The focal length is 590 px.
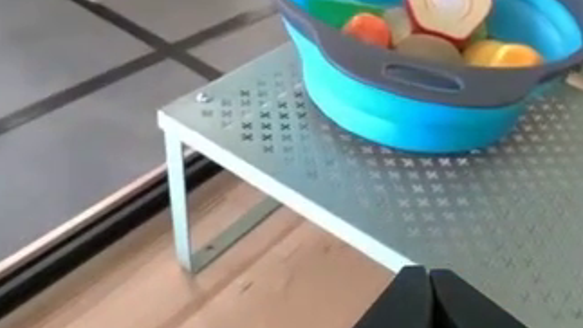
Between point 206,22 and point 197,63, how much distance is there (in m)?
0.33

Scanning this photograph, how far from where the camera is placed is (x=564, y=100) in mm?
394

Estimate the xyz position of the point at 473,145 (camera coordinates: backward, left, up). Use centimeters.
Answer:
(-32.5, -10.4, 1.1)

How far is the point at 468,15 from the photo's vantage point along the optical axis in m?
0.35

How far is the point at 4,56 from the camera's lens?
2244 millimetres

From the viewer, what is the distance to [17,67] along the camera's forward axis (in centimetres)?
219.9

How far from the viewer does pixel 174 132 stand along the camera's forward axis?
0.36m

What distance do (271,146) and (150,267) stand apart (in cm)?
17.8

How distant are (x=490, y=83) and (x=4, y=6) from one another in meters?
2.65

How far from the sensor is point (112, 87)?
2135 millimetres

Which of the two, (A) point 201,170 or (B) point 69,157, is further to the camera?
(B) point 69,157

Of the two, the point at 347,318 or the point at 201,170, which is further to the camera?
the point at 201,170

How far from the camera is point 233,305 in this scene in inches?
17.16

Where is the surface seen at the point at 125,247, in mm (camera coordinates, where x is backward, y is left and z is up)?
(-473, 127, -66)

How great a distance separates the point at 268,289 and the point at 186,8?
2.33 metres

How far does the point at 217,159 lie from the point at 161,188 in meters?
0.18

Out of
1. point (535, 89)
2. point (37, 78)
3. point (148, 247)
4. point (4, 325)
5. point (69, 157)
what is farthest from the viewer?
point (37, 78)

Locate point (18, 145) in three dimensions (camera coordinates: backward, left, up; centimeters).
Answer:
(-187.8, 80.7, 5.2)

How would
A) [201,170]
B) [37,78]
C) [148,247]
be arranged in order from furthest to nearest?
[37,78]
[201,170]
[148,247]

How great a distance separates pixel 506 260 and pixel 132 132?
1.78m

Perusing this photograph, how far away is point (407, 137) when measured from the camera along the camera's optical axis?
314mm

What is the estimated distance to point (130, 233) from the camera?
48.4 cm

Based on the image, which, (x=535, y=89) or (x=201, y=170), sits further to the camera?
(x=201, y=170)
